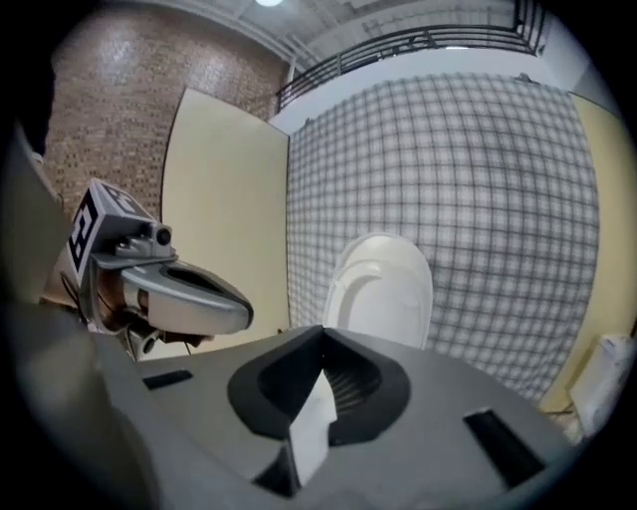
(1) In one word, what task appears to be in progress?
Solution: Cleaning
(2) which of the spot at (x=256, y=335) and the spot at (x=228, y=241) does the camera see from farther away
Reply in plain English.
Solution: The spot at (x=256, y=335) lies farther out.
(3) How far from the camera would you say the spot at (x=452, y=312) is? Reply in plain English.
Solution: Somewhere near 48.0 centimeters.
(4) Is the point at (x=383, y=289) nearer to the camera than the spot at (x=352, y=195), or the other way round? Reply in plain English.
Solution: It looks like the point at (x=383, y=289) is nearer.
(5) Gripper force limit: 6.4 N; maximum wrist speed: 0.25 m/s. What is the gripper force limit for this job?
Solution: 6.4 N
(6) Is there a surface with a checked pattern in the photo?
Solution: Yes, there is a grey and white checked surface in view.
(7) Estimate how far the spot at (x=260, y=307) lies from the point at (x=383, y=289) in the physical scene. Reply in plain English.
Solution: Around 96.4 centimeters.
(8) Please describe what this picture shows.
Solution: A fisheye view from a gripper shows a white toilet-like fixture against a grey plaid surface, with pale yellow panels, a brown tiled area, and another gripper device with a black-and-white marker on the left.
